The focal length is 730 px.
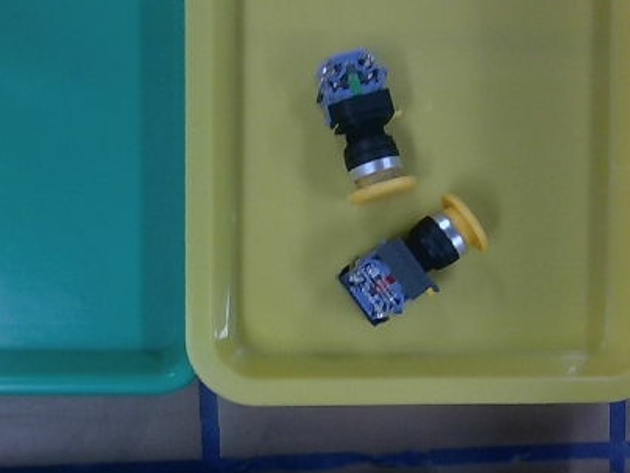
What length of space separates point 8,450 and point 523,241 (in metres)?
0.308

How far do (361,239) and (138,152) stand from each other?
0.428ft

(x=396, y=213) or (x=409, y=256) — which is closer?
(x=409, y=256)

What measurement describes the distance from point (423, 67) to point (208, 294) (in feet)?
0.571

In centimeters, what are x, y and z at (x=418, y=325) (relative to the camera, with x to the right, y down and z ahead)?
(5.9, 5.0, 40.9)

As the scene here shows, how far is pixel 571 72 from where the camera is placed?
42.0 cm

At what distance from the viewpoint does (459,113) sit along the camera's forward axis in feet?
1.357

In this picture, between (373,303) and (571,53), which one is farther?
(571,53)

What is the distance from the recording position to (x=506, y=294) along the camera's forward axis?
0.413 m

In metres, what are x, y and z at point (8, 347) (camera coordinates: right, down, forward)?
(-0.165, 0.060, 0.389)

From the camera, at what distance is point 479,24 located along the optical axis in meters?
0.416

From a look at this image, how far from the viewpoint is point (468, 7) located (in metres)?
0.416

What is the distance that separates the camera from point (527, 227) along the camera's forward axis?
1.362 feet

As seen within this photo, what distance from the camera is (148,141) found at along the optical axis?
398 millimetres

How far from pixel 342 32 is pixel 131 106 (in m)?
0.122

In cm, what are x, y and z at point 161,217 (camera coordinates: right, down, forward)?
(-8.3, -1.0, 39.7)

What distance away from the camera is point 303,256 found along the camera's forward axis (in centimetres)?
40.4

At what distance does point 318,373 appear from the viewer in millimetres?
383

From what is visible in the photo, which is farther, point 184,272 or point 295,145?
point 295,145

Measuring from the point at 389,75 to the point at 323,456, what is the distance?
217mm

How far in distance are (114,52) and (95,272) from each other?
0.389ft
